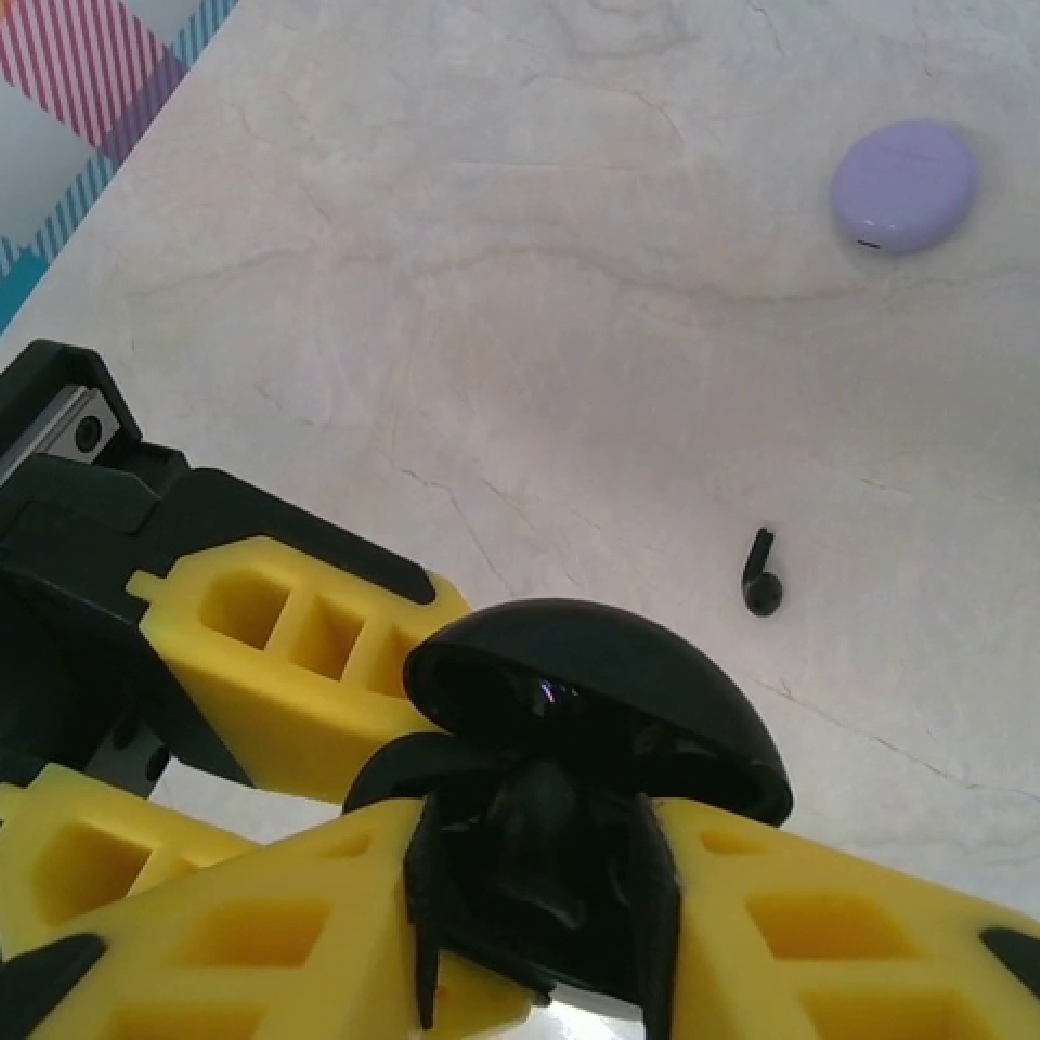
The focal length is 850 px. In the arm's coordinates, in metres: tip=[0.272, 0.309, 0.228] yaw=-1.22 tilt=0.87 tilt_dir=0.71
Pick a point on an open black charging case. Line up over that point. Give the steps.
Open black charging case: pixel (596, 683)
Going straight down, the gripper lands at: (544, 843)
Error right in the image ≈ 0.008 m
Error up in the image ≈ 0.017 m
Image right, in the arm's axes = (cos(yaw), sin(yaw)) = (cos(-1.22), sin(-1.22)) = (0.344, -0.939)
Image up, in the arm's axes = (-sin(yaw), cos(yaw)) = (0.939, 0.344)
Move = error right * image right + error up * image up = 0.008 * (0.344, -0.939) + 0.017 * (0.939, 0.344) = (0.019, -0.002) m
Target = tip + move = (0.272, 0.309) + (0.019, -0.002) = (0.291, 0.307) m
Length of the move = sqrt(0.019^2 + (-0.002)^2) = 0.019 m
Lined up before moving (within 0.02 m)? 0.019 < 0.02, so yes
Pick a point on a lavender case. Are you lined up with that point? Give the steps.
Lavender case: pixel (904, 185)
Going straight down, the gripper lands at: (544, 843)
Error right in the image ≈ 0.069 m
Error up in the image ≈ 0.218 m
Image right, in the arm's axes = (cos(yaw), sin(yaw)) = (cos(-1.22), sin(-1.22)) = (0.344, -0.939)
Image up, in the arm's axes = (-sin(yaw), cos(yaw)) = (0.939, 0.344)
Move = error right * image right + error up * image up = 0.069 * (0.344, -0.939) + 0.218 * (0.939, 0.344) = (0.228, 0.010) m
Target = tip + move = (0.272, 0.309) + (0.228, 0.010) = (0.500, 0.319) m
Length of the move = sqrt(0.228^2 + 0.010^2) = 0.228 m
Lined up (within 0.02 m)? 0.228 >= 0.02, so no
